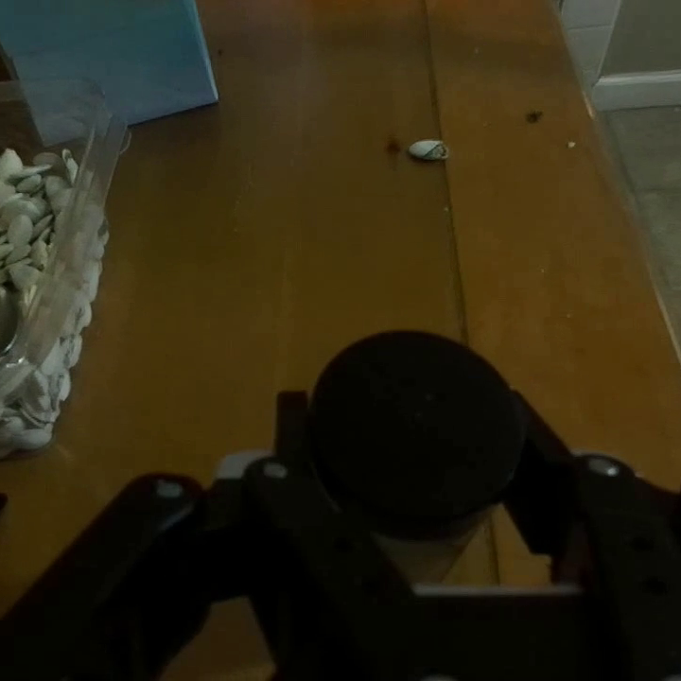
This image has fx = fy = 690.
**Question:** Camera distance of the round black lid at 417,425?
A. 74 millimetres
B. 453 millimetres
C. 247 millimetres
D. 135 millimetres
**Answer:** D

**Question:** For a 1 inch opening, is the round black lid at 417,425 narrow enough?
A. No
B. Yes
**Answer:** A

